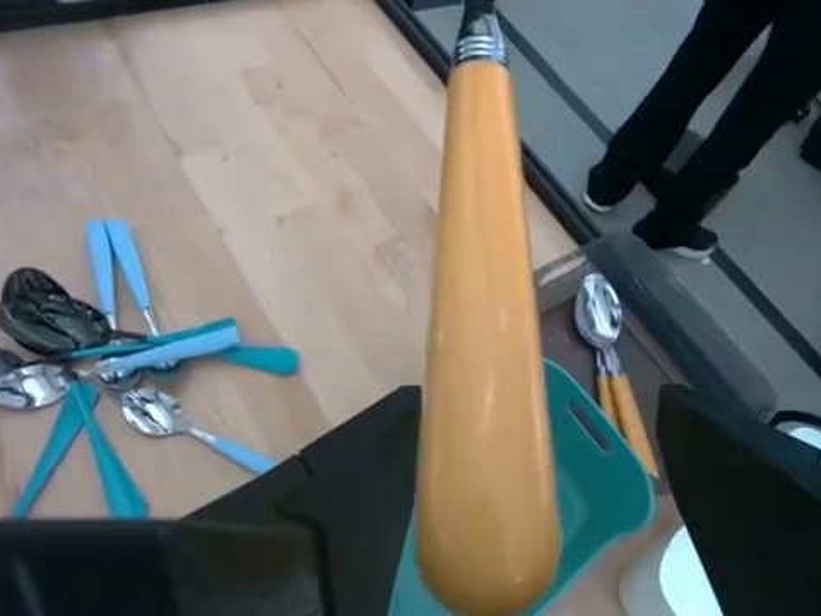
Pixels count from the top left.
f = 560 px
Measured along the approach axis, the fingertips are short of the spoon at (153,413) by 0.243 m.
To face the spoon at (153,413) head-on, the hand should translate 0.245 m to the left and 0.147 m down.
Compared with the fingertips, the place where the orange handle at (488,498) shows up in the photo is lower.
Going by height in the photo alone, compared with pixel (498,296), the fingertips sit lower.
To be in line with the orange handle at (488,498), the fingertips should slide 0.010 m to the left.
